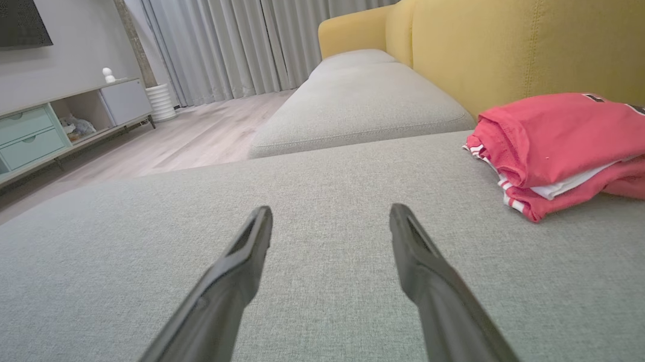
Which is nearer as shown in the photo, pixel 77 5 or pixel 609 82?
pixel 609 82

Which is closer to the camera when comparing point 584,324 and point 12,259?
point 584,324

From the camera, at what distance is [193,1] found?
3421 millimetres

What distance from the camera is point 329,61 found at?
2182 millimetres

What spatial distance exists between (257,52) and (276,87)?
17.60 inches

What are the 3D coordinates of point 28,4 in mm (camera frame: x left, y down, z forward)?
(2136, -1286, 2095)

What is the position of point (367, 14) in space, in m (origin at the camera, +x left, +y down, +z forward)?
(-0.396, -1.457, 2.626)

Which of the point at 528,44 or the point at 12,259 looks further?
the point at 528,44

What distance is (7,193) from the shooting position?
75.54 inches

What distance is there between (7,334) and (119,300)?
0.100 m

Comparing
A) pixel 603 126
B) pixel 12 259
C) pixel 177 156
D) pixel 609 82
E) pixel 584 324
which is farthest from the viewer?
pixel 177 156

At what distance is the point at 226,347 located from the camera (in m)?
0.067

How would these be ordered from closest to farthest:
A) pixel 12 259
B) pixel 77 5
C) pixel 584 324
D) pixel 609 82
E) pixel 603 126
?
pixel 584 324, pixel 603 126, pixel 12 259, pixel 609 82, pixel 77 5

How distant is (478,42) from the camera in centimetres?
68.4

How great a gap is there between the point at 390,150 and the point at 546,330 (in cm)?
29.1

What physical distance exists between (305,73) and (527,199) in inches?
143.66

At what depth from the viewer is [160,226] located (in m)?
0.329

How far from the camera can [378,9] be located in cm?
263.0

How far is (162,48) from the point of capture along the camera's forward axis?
12.022 ft

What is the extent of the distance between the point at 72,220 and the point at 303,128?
47.0cm

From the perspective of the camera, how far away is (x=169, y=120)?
3190 millimetres

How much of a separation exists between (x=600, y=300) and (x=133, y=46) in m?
3.861

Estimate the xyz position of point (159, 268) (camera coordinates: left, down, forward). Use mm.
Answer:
(147, 79, 266)
